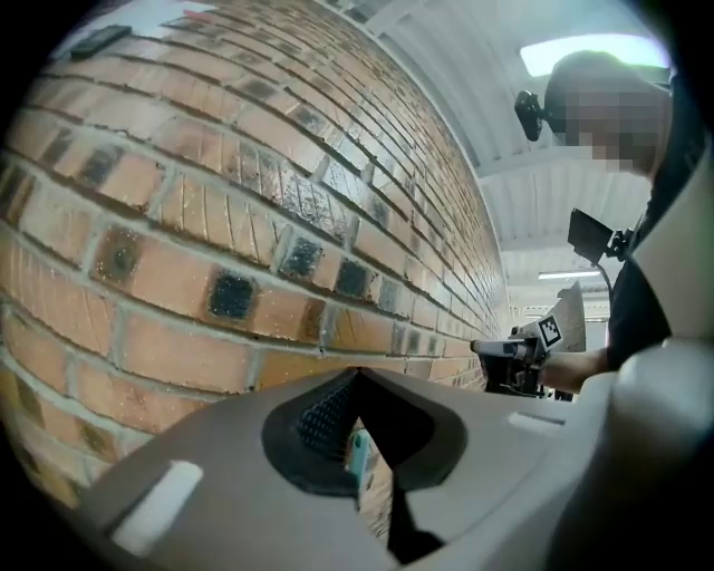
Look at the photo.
the spot at pixel (370, 194) to the spot at pixel (509, 225) dist (inches): 111.1
farther item, the spot at pixel (424, 199) vs the spot at pixel (296, 257): spot at pixel (424, 199)
nearer the camera, the spot at pixel (370, 194) or the spot at pixel (426, 162): spot at pixel (370, 194)
the spot at pixel (509, 225) to the spot at pixel (315, 168) depth separation (inches): 66.5
the spot at pixel (457, 298) camera distance (inches): 18.9
